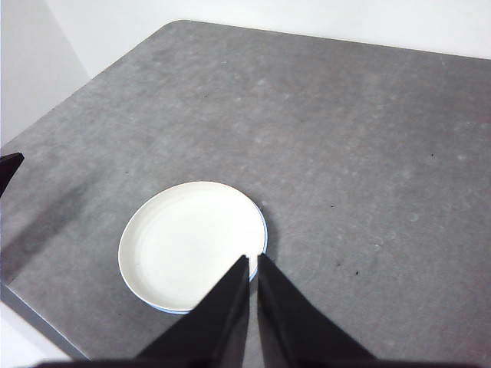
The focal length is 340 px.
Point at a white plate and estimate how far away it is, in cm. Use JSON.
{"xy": [185, 238], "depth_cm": 51.0}
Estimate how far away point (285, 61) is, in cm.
78.3
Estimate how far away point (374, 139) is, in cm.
58.3
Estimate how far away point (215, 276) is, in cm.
46.4
